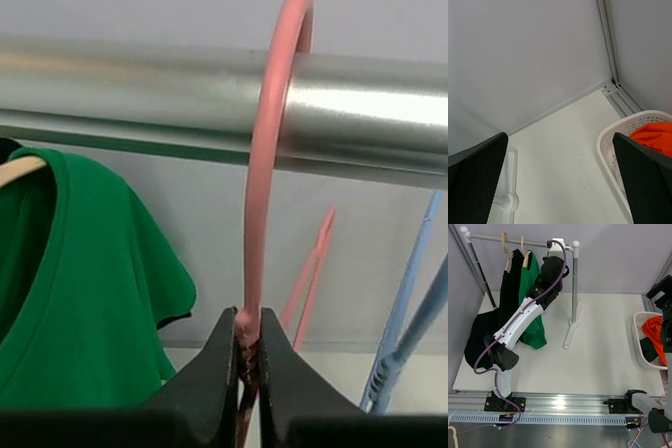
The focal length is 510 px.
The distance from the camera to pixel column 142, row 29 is 374 mm.
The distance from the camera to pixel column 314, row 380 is 93 mm.
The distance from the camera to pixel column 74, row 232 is 307 mm.
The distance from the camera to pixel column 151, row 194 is 484 mm.
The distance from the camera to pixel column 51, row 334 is 279 mm.
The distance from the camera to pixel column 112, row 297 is 357 mm.
